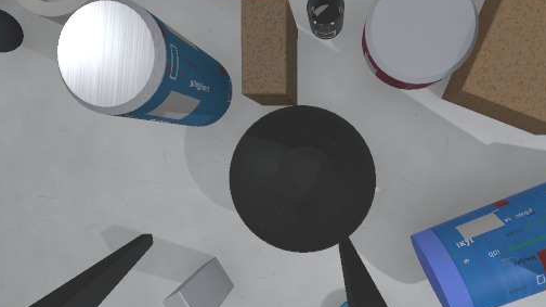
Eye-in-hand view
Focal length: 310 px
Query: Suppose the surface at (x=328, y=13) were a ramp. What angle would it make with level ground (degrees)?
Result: around 0 degrees
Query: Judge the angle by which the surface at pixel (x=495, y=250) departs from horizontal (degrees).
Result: around 29 degrees
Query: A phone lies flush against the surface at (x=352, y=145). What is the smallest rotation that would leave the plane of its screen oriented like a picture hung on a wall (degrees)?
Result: around 35 degrees
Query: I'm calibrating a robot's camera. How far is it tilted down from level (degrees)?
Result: around 79 degrees
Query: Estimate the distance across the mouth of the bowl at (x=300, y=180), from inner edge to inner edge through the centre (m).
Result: around 0.113m
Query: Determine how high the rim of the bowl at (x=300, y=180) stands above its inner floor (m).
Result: around 0.039m
